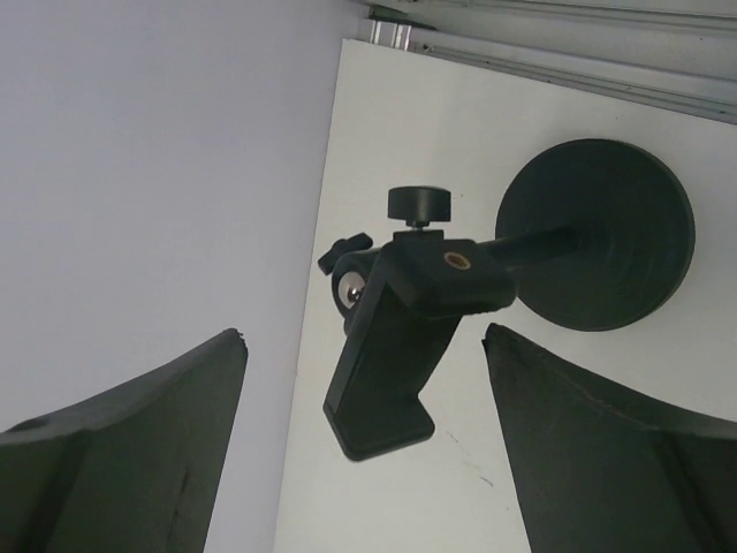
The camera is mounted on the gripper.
Q1. Forward distance along the tool axis, fingertips to the small round knob at [420, 206]? (in centimeters) Round it.
A1. Approximately 4 centimetres.

Q2. Left or right of the gripper: the small round knob at [420, 206]?
A2. I'm going with right.

